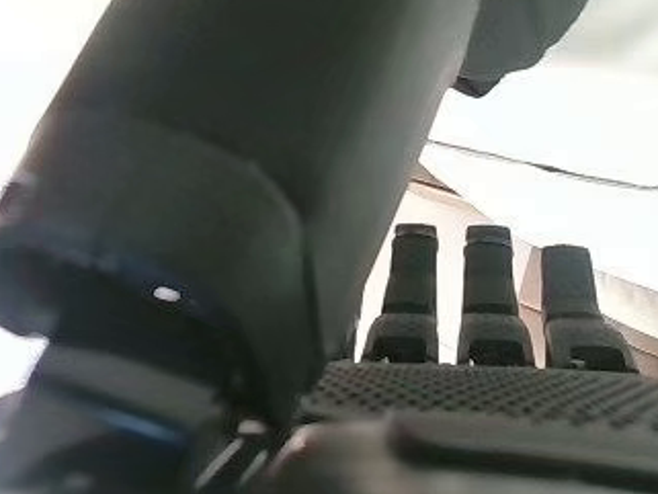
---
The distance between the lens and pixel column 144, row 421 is 5.4cm.
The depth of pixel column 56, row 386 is 5.6cm.
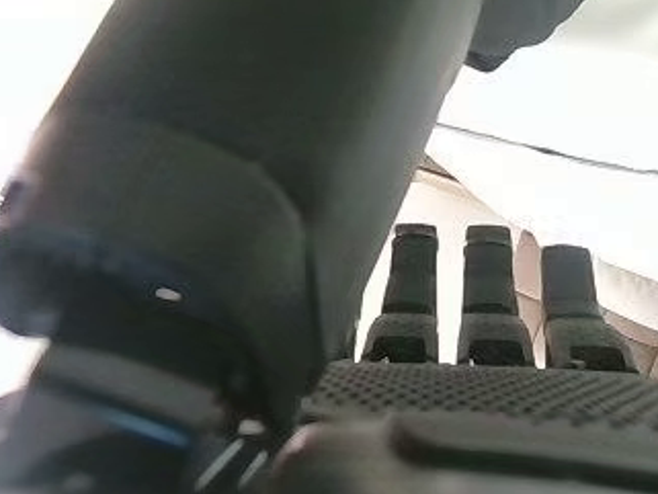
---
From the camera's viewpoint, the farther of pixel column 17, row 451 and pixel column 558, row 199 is pixel column 558, row 199.
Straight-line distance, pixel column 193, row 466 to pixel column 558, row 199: 105.8cm.
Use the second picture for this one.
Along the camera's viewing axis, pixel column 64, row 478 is 5.5cm out.
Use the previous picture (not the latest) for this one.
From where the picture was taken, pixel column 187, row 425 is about 5.4cm away.
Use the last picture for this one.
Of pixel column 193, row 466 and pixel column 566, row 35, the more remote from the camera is pixel column 566, row 35.
